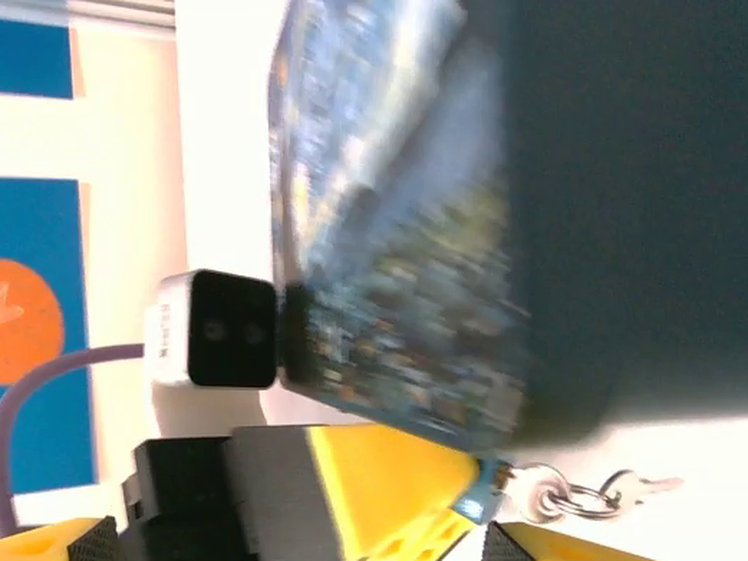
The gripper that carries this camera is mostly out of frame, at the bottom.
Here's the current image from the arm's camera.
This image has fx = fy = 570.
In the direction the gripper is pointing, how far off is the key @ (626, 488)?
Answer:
approximately 6.3 cm
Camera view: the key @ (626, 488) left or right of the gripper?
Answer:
right
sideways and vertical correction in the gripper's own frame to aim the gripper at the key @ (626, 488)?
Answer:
right by 9.9 cm; down by 4.2 cm
